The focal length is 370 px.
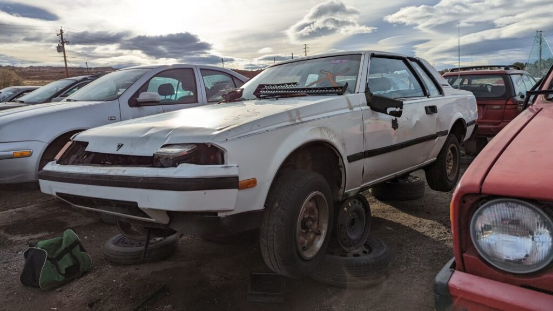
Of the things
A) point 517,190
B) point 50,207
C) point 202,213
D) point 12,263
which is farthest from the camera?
point 50,207

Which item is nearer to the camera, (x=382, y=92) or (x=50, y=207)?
(x=382, y=92)

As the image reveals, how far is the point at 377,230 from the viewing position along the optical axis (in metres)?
3.67

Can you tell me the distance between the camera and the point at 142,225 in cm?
231

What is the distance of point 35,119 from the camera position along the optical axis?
407 centimetres

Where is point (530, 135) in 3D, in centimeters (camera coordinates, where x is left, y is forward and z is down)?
(-110, 158, -9)

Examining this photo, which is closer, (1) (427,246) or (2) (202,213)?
(2) (202,213)

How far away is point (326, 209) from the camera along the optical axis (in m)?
2.56

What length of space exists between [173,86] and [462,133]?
3.90m

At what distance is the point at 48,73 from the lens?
77250 mm

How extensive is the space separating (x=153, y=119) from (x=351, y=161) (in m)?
1.54

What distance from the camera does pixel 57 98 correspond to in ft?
18.5

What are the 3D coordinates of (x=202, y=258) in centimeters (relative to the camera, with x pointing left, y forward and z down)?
(65, 318, 90)

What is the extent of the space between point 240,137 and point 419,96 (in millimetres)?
2547

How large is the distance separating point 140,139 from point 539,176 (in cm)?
203

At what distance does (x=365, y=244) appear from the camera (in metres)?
3.05

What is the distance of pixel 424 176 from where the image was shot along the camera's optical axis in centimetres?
581

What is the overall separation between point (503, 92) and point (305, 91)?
5.10 metres

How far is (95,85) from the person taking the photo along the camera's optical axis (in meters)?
5.17

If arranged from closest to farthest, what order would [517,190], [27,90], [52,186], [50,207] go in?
[517,190] → [52,186] → [50,207] → [27,90]

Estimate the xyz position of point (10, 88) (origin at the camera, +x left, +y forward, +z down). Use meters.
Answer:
(8.35, 11.47, -2.11)

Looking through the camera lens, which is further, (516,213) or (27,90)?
(27,90)

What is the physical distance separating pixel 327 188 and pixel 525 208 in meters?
1.40
